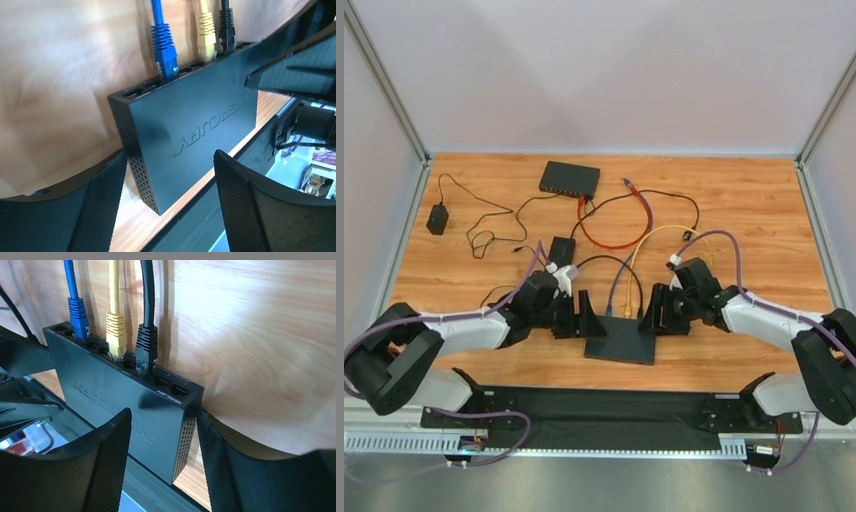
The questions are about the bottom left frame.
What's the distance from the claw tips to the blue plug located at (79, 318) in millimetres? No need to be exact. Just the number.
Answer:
99
